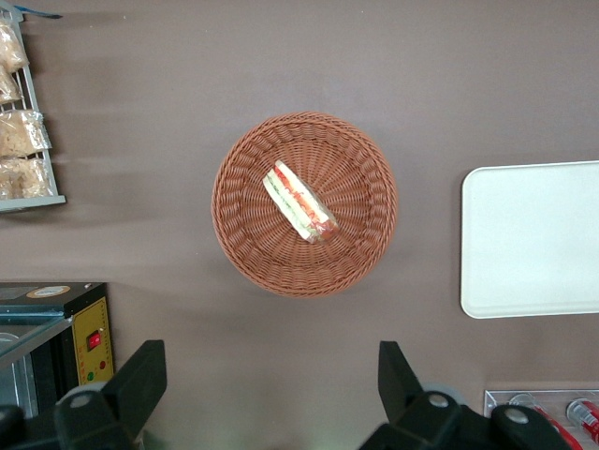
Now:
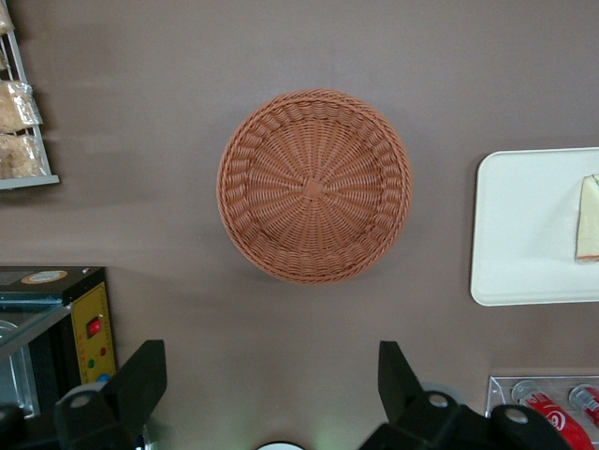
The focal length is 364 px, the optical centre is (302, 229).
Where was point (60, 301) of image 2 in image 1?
[61, 314]
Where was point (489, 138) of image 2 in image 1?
[473, 155]
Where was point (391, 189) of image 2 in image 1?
[378, 205]
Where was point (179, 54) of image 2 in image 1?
[177, 83]
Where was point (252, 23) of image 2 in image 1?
[244, 53]
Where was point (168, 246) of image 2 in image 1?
[166, 261]
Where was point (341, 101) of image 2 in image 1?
[327, 123]
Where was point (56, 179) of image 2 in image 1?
[63, 199]
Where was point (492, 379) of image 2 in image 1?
[487, 393]
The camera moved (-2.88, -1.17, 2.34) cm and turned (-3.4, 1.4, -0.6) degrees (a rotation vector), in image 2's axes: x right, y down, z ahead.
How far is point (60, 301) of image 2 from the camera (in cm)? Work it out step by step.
Same point in image 1: (61, 314)
Lens distortion: small
With the camera's turn undone = (61, 314) rotated by (3.4, -1.4, 0.6) degrees = (50, 290)
Disparity in y = 290 - 301 = -11 px
Pixels from centre = 290 - 229 = 61 px
Depth = (focal length × move down - pixels from centre × move ahead) / disparity = (364 × (-1.17) - 61 × 2.34) / (-11) = (-425.88 - 142.74) / (-11) = -568.62 / (-11) = 51.7 cm
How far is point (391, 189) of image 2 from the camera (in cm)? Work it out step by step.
Same point in image 1: (378, 205)
Lens distortion: small
With the camera's turn undone = (378, 205) rotated by (3.4, -1.4, 0.6) degrees = (370, 184)
Disparity in x = 370 - 391 = -21 px
Pixels from centre = 370 - 302 = 68 px
Depth = (focal length × move right - pixels from centre × move ahead) / disparity = (364 × (-2.88) - 68 × 2.34) / (-21) = (-1048.32 - 159.12) / (-21) = -1207.44 / (-21) = 57.5 cm
